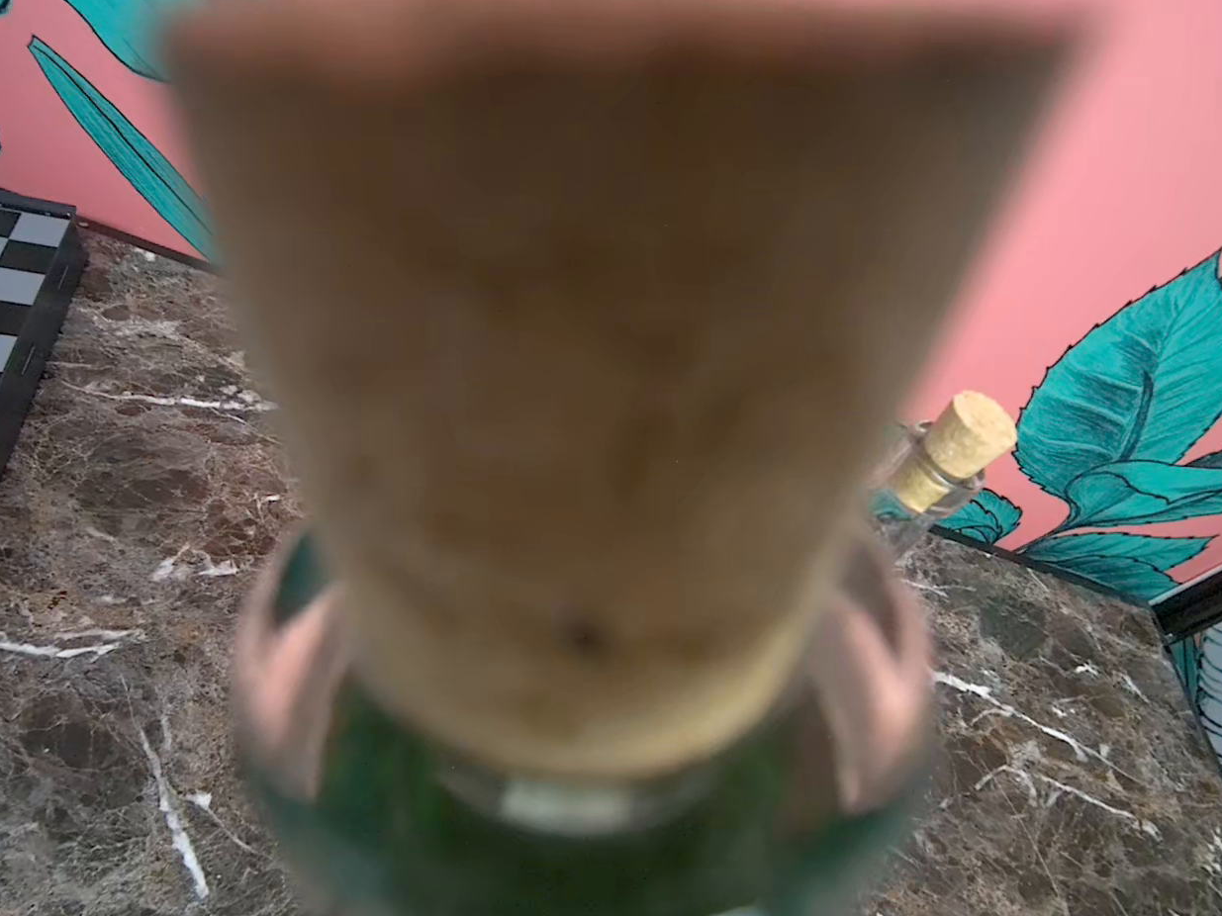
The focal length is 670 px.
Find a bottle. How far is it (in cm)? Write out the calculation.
Position in the image: (935, 467)
Edge pixels: (902, 427), (965, 503)
Size in pixels = sqrt((965 - 902)**2 + (503 - 427)**2) = 99 px
True size ~ 3.3 cm
Distance from the camera = focal length * true size / size in pixels = 670 * 3.3 / 99 = 22.3 cm
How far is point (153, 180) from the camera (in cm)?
50.7
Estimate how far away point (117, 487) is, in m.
0.405
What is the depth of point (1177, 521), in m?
0.624
